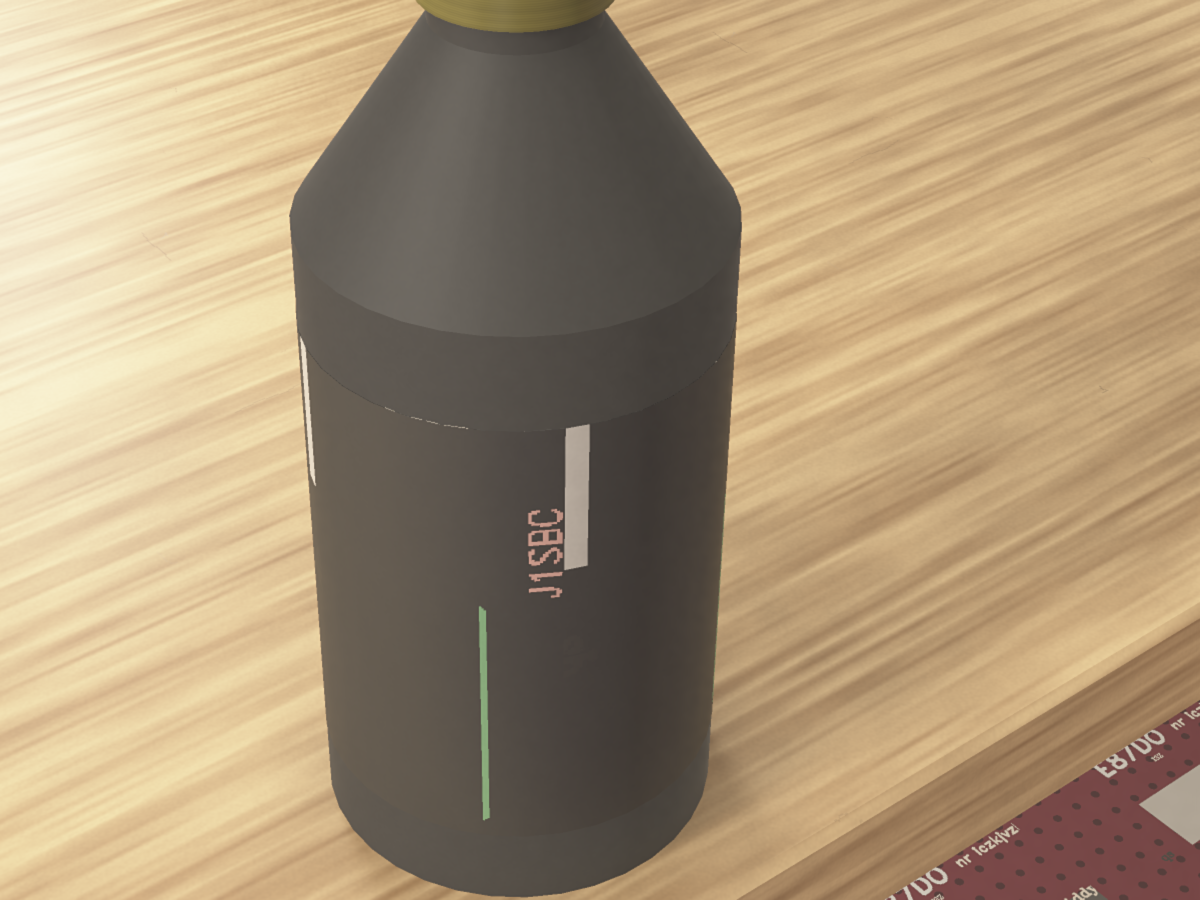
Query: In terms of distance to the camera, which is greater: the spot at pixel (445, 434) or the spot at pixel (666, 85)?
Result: the spot at pixel (666, 85)
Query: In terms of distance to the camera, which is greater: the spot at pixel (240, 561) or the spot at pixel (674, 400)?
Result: the spot at pixel (240, 561)
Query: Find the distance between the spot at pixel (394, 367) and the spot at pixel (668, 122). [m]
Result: 0.054 m
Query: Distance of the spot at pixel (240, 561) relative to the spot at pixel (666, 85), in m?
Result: 0.228 m
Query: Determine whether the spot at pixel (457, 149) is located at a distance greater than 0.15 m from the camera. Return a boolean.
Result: true
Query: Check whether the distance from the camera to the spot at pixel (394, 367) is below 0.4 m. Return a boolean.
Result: true
